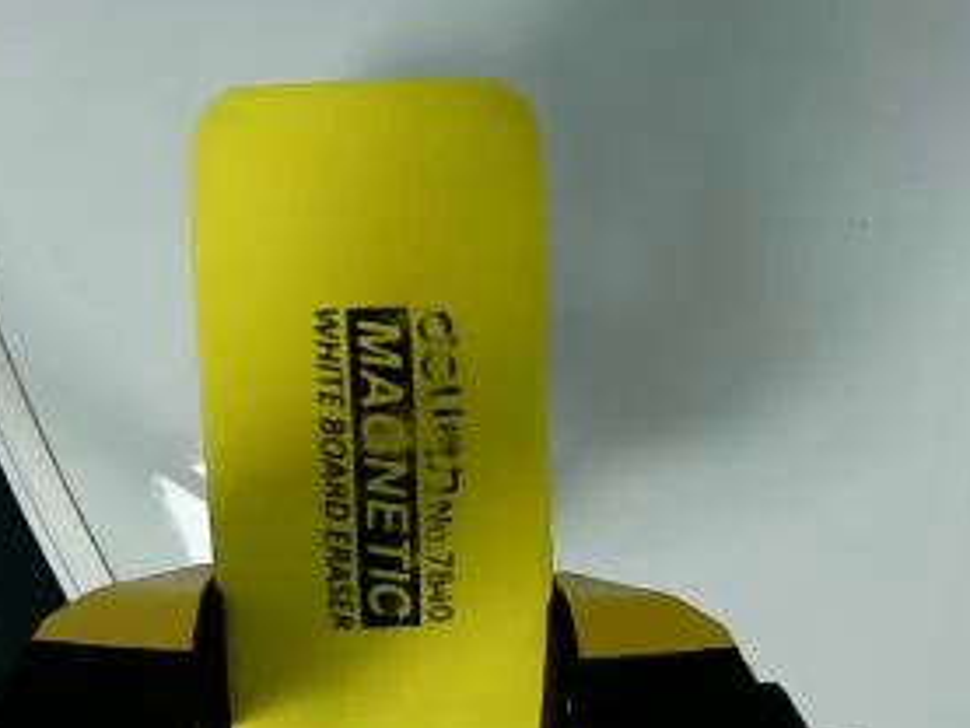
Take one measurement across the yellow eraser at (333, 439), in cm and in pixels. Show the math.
Real size: about 4.2 cm
Edge pixels: (208, 442), (544, 435)
Size in pixels = sqrt((544 - 208)^2 + (442 - 435)^2) = 336 px
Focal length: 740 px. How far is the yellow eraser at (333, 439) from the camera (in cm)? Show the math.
Distance from the camera = focal length * real size / size in pixels = 740 * 4.2 / 336 = 9.2 cm
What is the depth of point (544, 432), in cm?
9.0
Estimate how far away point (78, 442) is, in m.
0.179
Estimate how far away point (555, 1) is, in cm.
17.2
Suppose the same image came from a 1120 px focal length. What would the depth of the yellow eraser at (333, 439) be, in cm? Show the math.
Distance from the camera = focal length * real size / size in pixels = 1120 * 4.2 / 336 = 14.0 cm
